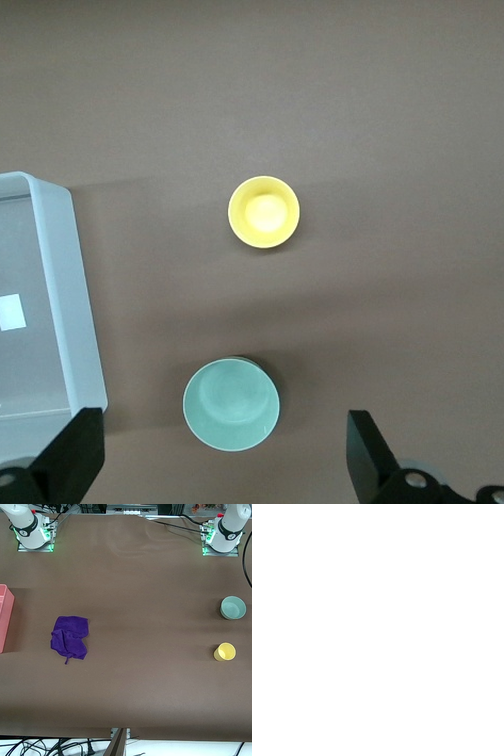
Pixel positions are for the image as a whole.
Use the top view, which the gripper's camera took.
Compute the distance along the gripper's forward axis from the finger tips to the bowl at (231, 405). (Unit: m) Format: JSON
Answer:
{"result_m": 0.376}
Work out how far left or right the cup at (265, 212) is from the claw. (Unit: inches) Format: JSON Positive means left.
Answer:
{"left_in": -0.9}
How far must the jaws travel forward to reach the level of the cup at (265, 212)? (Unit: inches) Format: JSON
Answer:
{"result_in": 13.6}
